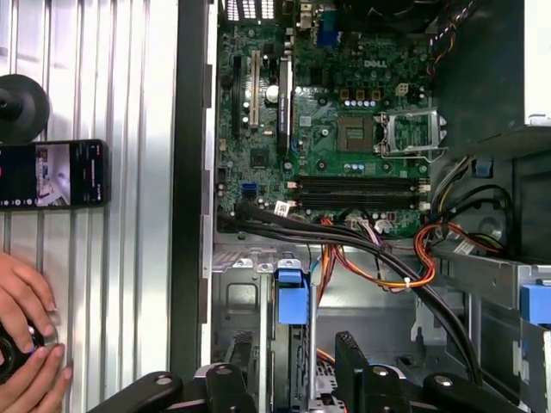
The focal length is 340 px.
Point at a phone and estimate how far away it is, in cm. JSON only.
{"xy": [48, 175], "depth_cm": 39.3}
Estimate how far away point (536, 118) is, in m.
0.25
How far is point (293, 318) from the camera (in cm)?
25.0
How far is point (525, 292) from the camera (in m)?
0.24
